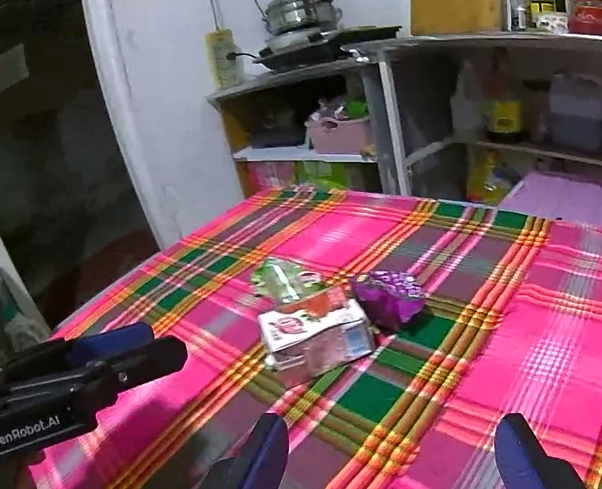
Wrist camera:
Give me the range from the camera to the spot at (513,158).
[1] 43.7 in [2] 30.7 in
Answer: 1
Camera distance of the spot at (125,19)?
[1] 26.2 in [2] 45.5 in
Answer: 2
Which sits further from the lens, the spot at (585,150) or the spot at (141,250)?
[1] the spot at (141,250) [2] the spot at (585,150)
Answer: 1
